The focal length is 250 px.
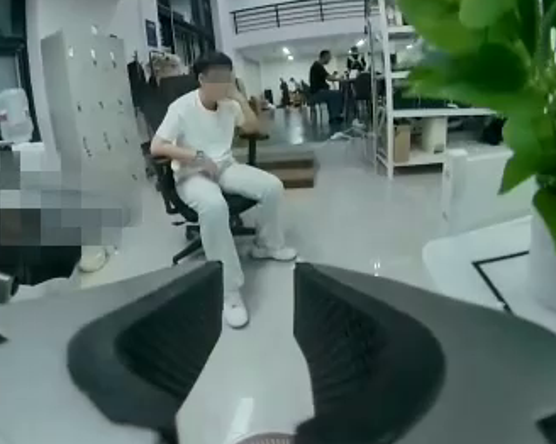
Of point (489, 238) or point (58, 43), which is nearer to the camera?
point (489, 238)

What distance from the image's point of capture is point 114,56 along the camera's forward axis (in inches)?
84.02

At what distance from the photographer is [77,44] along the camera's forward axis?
163.2 cm

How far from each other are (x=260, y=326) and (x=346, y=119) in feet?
12.87

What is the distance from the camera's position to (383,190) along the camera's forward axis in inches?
89.05

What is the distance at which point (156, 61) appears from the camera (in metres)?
3.12

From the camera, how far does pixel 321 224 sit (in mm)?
1890

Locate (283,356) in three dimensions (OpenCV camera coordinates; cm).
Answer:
(2.7, 54.0, 103.0)

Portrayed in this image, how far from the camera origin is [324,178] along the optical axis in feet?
8.82

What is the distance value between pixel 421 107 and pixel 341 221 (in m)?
1.48

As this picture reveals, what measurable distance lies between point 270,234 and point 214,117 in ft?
2.31

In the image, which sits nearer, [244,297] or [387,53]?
[244,297]

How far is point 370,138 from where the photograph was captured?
2863 mm

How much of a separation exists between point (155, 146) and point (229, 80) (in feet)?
1.66

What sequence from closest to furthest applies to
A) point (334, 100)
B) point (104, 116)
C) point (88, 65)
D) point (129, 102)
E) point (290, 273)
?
point (290, 273)
point (88, 65)
point (104, 116)
point (129, 102)
point (334, 100)

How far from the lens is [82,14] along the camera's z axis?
1848mm

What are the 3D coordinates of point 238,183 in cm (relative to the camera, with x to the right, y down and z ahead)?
(-21.0, -19.6, 133.2)

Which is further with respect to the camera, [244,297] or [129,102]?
[129,102]

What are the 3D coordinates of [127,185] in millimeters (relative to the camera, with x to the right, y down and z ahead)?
(-1751, -347, 2711)

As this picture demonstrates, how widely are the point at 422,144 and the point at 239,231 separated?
86.86 inches

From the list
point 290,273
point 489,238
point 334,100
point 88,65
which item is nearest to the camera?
point 489,238

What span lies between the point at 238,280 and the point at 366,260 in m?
0.74

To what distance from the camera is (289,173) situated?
263.8 cm
